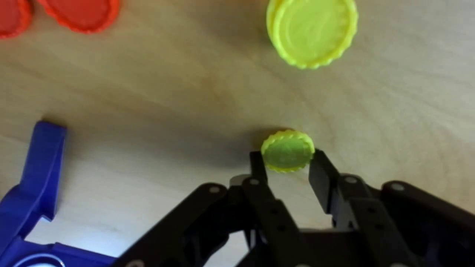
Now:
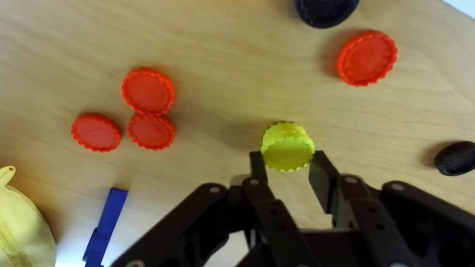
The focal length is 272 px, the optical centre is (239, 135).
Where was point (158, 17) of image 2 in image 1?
out of view
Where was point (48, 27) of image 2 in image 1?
out of view
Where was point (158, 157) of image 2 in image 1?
[101, 59]
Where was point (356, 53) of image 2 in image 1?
out of view
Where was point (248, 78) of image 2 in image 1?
out of view
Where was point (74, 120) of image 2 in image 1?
out of view
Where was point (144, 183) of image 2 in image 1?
[87, 111]
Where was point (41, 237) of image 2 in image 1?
out of view
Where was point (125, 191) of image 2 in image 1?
[61, 127]
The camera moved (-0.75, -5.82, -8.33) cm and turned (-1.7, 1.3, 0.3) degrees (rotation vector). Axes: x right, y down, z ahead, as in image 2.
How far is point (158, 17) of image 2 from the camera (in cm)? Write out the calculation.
Match in image 1: out of view, so can't triangulate
Depth ≈ 14.3 cm
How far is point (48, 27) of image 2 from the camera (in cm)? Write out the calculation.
Match in image 1: out of view, so can't triangulate
Depth ≈ 14.7 cm
